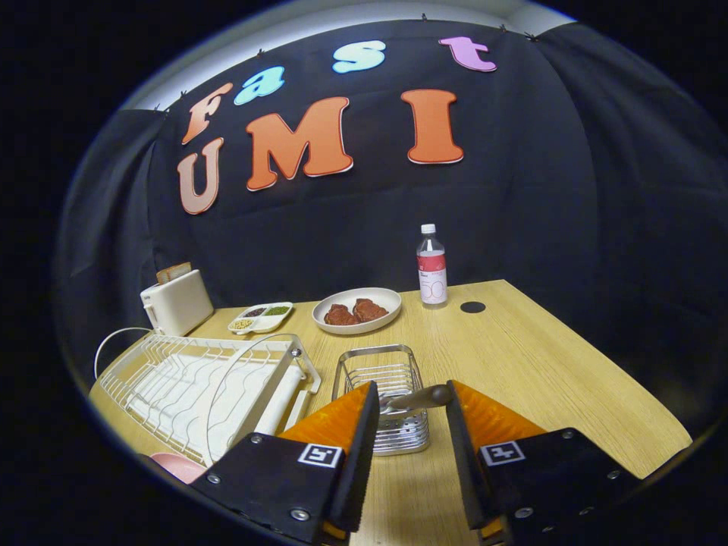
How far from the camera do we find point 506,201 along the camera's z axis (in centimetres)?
56.6

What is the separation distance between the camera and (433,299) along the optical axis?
0.47 m

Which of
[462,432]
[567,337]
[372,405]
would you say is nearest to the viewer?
[462,432]

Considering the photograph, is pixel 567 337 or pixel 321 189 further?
pixel 321 189

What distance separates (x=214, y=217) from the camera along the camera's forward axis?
0.74 meters

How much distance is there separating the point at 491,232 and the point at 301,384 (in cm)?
60.2

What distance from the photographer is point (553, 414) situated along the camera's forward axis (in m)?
0.16

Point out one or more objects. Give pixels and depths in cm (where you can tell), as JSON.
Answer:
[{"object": "toaster", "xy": [176, 302]}, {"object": "sectioned tray", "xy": [260, 317], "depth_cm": 54.9}, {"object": "bottle", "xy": [431, 266], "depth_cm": 46.4}]

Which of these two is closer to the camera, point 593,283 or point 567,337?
point 567,337

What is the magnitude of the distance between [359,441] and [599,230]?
0.88 m

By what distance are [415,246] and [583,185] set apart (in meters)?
0.59

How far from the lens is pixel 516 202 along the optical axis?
22.03 inches

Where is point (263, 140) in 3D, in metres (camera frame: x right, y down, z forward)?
(-0.344, -0.478, 0.638)

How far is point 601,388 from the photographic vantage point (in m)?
0.16

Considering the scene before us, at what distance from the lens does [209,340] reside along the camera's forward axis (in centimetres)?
32.1

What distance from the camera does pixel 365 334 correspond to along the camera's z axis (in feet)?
1.41

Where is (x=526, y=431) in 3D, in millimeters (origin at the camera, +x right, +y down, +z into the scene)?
(63, 75, 65)

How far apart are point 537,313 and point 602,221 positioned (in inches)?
20.02
